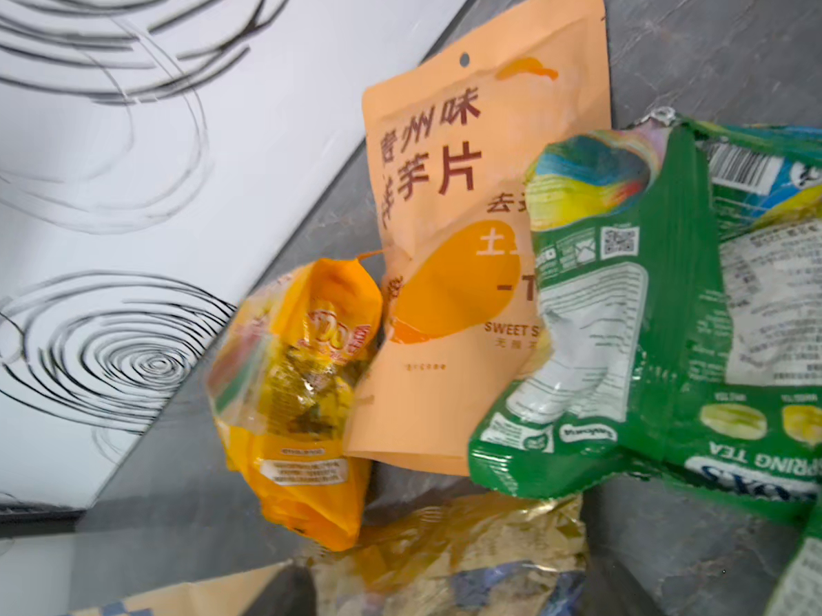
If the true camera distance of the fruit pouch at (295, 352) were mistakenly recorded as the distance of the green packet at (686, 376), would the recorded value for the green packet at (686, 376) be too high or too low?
too high
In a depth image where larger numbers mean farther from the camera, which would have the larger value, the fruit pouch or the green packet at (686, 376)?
the fruit pouch
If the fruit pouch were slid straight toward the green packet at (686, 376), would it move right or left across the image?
right
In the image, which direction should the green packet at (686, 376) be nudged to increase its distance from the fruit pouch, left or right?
right
